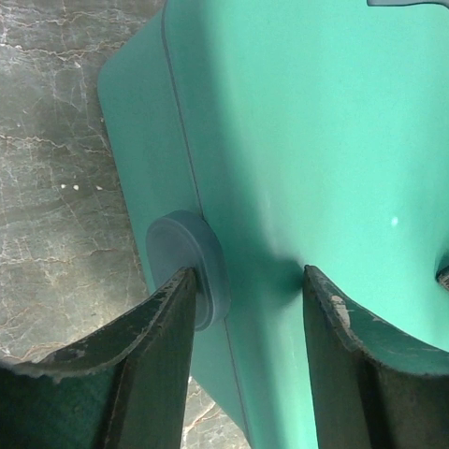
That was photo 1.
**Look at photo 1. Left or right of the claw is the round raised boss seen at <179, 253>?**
Left

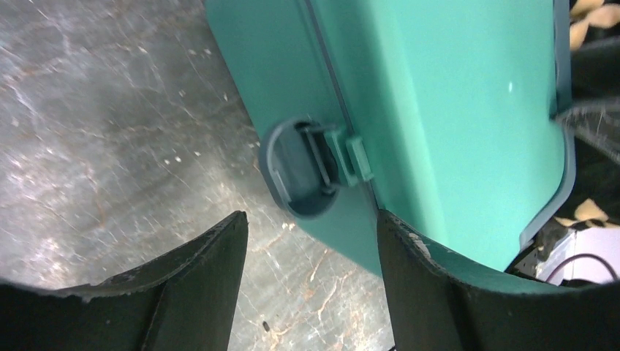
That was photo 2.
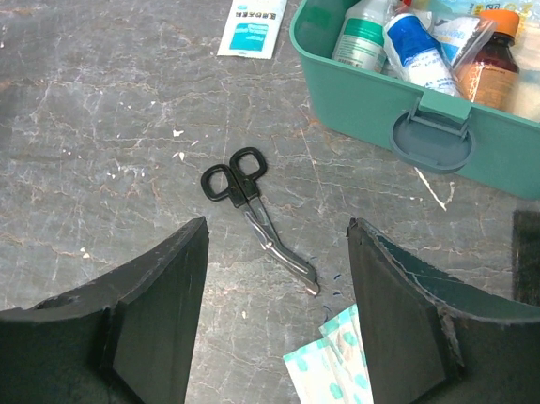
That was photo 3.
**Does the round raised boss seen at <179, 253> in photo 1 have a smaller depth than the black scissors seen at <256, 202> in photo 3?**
Yep

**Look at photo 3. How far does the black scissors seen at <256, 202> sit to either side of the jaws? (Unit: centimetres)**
Left by 2.0 cm

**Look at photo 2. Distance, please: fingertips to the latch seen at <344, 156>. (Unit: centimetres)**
3.4 cm

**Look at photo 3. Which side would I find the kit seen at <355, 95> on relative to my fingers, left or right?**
Right

